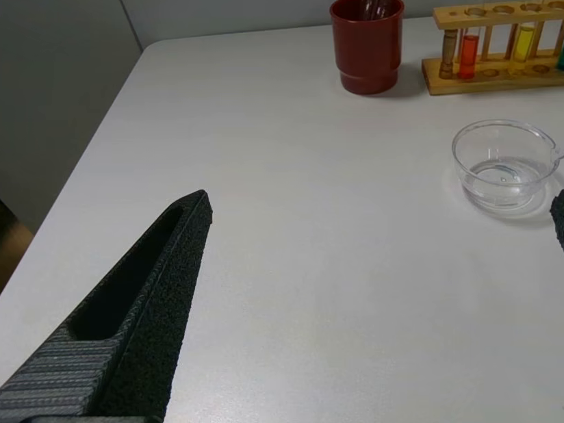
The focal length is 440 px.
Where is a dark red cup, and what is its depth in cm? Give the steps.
Position in the image: (366, 37)
Opposite edges: (334, 42), (400, 46)
Size in pixels = sqrt((400 - 334)^2 + (46 - 42)^2) = 66 px
True size: about 7.4 cm
Distance = focal length * true size / size in pixels = 440 * 7.4 / 66 = 49.3 cm
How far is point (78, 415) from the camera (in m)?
0.06
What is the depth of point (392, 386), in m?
0.28
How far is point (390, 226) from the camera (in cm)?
37.3
